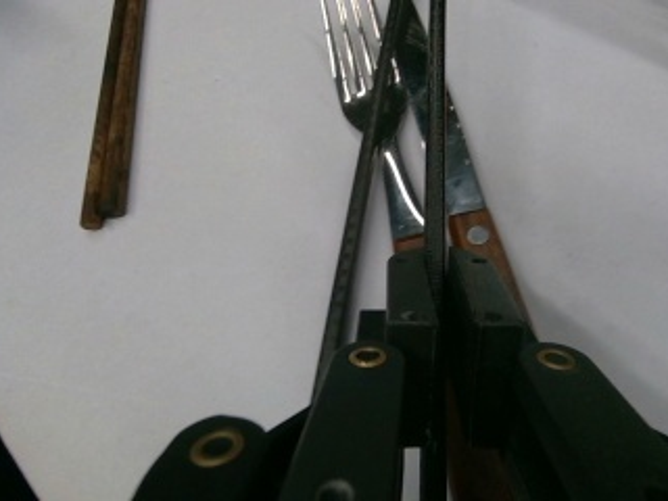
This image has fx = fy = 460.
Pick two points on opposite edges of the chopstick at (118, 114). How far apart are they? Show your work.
Real size: about 1.5 cm
Endpoints: (96, 112), (135, 117)
Size in the image = sqrt((135 - 96)^2 + (117 - 112)^2) = 39 px
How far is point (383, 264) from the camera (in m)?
0.141
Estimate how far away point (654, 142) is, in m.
0.144
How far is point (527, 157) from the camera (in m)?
0.148
